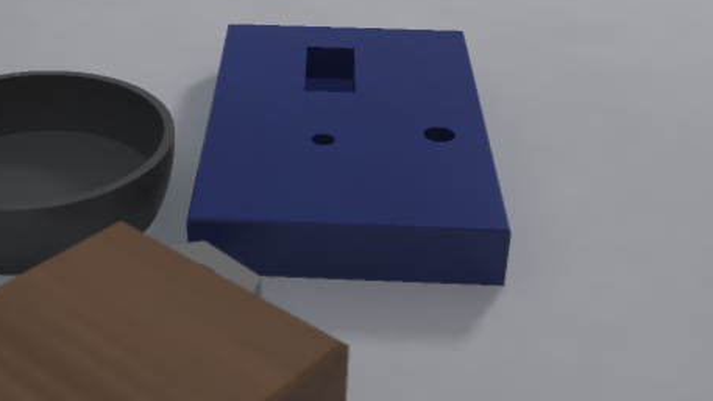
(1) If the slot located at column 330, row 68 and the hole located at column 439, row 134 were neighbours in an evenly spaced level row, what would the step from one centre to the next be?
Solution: approximately 1.5 inches
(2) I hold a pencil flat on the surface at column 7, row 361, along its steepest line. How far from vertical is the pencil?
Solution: approximately 90°
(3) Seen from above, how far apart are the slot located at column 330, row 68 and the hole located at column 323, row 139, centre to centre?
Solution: approximately 1.4 inches
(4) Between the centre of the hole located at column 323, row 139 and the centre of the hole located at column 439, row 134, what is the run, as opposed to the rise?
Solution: approximately 1.0 inches
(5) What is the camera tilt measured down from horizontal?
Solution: approximately 32°
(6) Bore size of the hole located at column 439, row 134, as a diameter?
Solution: approximately 0.3 inches
